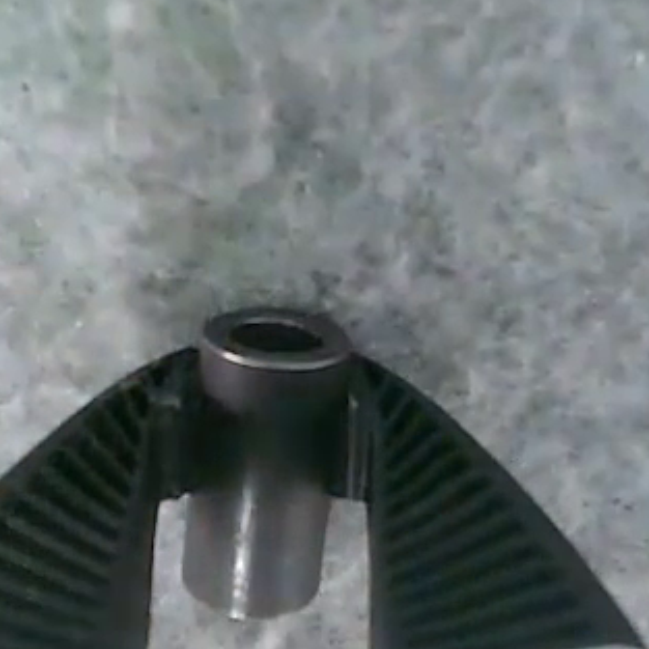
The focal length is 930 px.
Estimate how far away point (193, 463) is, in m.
0.113
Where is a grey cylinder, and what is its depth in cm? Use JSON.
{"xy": [274, 365], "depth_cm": 10.6}
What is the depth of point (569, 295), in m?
0.119
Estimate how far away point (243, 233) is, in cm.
11.7
